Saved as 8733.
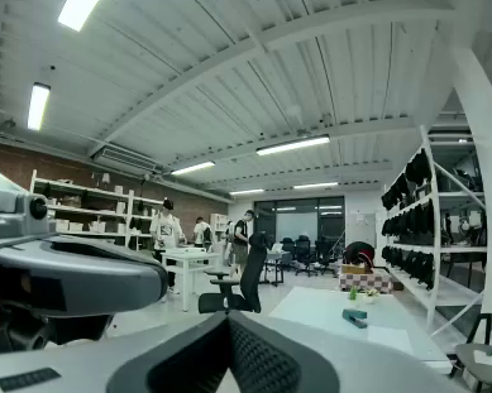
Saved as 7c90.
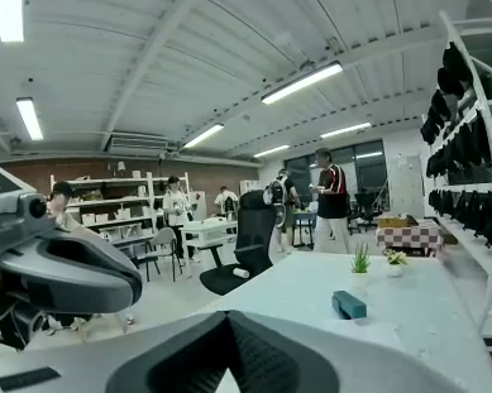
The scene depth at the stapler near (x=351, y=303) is thirty-three centimetres.
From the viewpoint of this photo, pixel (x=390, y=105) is three hundred forty-seven centimetres away.
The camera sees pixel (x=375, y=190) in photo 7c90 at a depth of four hundred ninety-two centimetres.
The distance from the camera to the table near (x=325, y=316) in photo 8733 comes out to seventy-two centimetres.
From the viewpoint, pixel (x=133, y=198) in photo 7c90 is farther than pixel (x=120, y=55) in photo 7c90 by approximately one hundred ninety-six centimetres.
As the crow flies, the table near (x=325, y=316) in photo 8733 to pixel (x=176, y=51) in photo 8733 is two hundred fifty-one centimetres.
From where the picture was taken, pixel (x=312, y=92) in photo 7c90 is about three hundred twenty-nine centimetres away.
